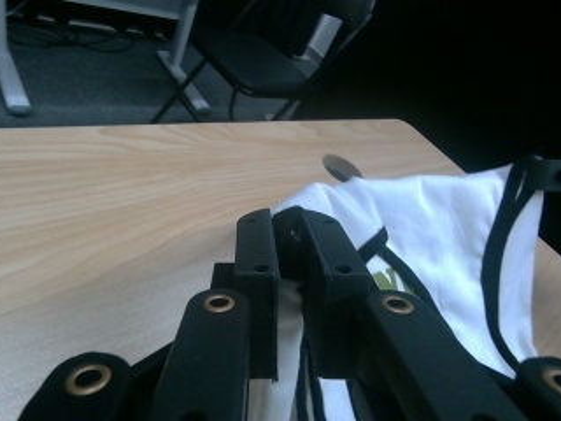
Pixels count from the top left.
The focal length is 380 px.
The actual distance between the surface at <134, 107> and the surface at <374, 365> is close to 1660 mm.
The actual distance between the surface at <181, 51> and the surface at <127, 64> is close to 267 mm.
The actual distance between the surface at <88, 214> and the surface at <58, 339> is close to 84 mm.
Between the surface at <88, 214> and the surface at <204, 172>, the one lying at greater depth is the surface at <204, 172>.
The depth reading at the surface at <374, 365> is 67 mm.
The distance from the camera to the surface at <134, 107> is 1536 mm.
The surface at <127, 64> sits 1757 mm from the camera.
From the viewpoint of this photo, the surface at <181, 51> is 1777 mm away.
